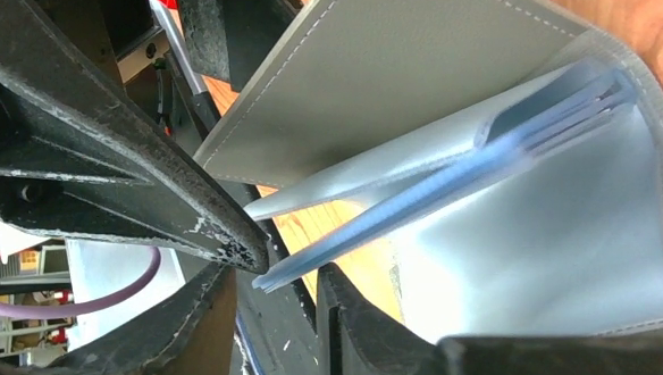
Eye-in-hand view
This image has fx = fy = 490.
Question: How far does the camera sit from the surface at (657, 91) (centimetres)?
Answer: Close to 12.2 cm.

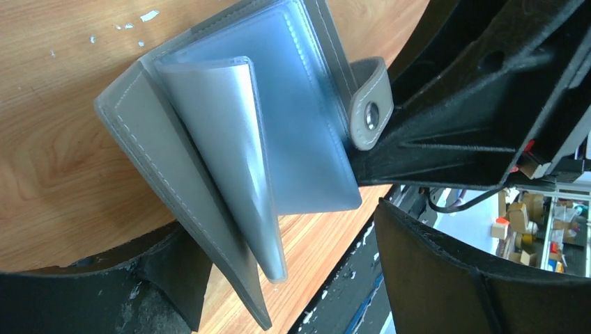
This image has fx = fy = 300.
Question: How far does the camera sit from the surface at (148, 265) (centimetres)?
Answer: Close to 7.6 cm.

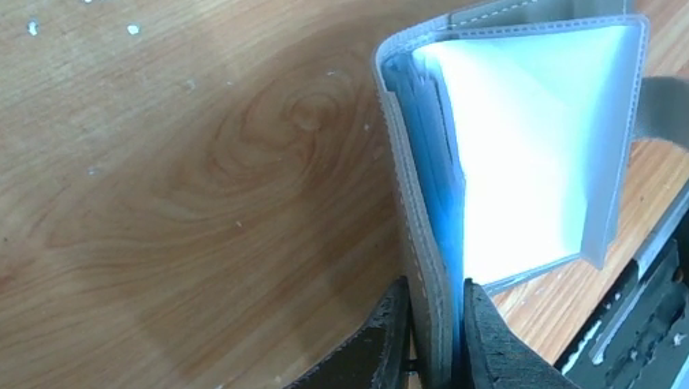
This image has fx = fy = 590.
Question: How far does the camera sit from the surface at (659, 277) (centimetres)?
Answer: Close to 33.3 cm.

